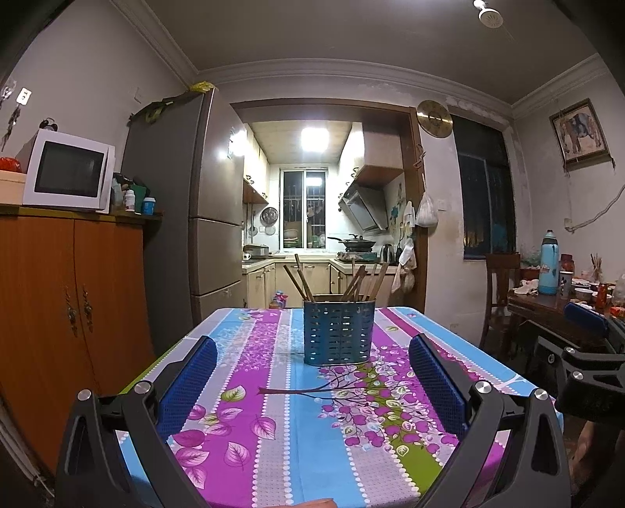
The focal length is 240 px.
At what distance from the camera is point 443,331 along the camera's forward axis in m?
0.63

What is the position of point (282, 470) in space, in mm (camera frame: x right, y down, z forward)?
(-34, 238, 204)

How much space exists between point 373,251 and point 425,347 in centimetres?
264.1

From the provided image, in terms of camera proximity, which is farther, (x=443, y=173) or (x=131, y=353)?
(x=443, y=173)

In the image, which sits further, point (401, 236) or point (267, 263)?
point (267, 263)

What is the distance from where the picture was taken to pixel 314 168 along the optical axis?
3774 mm

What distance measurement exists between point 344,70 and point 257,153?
1.61m

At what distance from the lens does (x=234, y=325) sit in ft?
2.36

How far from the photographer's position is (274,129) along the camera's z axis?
2.44 metres

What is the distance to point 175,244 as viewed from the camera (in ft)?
3.20

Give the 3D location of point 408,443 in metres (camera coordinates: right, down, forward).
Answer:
(0.128, 0.235, 0.237)

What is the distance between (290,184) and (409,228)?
2617 mm

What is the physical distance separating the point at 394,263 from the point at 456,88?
1.89 m

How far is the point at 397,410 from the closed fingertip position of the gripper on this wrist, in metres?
0.30

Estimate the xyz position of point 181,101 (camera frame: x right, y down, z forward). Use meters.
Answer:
(-0.697, -0.882, 0.927)

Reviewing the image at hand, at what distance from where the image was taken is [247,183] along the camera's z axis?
95.54 inches

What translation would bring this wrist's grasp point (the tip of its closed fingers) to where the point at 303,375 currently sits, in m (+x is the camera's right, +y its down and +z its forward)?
(-0.015, 0.179, 0.309)

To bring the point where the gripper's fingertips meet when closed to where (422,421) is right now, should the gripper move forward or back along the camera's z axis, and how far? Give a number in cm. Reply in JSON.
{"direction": "forward", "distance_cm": 14.6}

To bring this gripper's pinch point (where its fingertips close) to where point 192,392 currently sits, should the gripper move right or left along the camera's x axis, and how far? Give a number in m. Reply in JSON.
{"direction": "left", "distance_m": 0.051}

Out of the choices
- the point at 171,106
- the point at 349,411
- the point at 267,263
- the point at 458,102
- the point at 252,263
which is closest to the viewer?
the point at 349,411

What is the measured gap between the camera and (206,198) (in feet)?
3.34

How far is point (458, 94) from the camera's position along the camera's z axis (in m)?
1.51

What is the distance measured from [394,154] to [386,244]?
87.1 centimetres

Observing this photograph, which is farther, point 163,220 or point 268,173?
point 268,173

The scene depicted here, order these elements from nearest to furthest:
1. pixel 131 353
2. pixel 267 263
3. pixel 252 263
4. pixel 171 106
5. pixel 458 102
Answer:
pixel 131 353
pixel 171 106
pixel 458 102
pixel 252 263
pixel 267 263

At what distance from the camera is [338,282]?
231.7cm

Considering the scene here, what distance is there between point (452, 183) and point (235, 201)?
5.358 ft
